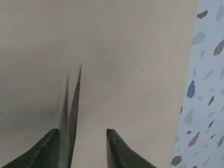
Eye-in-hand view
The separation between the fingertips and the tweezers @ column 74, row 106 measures 3.3 centimetres.
